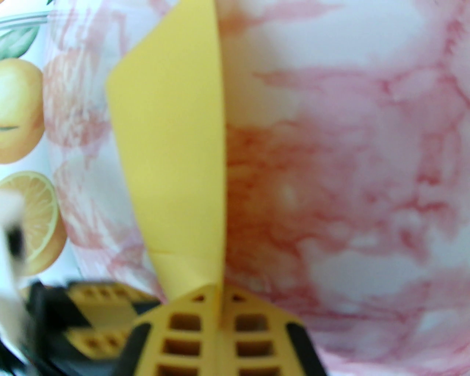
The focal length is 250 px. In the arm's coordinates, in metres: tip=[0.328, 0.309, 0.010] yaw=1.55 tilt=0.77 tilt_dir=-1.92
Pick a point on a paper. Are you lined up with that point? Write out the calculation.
Paper: pixel (176, 146)
Going straight down, the gripper lands at: (241, 290)
Gap right in the picture ≈ -0.033 m
Gap up in the picture ≈ 0.058 m
Picture right, in the arm's axes = (cos(yaw), sin(yaw)) = (cos(1.55), sin(1.55)) = (0.021, 1.000)
Picture up, in the arm's axes = (-sin(yaw), cos(yaw)) = (-1.000, 0.021)
Move = gap right * picture right + gap up * picture up = -0.033 * (0.021, 1.000) + 0.058 * (-1.000, 0.021) = (-0.059, -0.032) m
Target = tip + move = (0.328, 0.309) + (-0.059, -0.032) = (0.269, 0.277) m
Length of the move = sqrt((-0.059)^2 + (-0.032)^2) = 0.067 m
Lined up (within 0.02 m)? 0.067 >= 0.02, so no
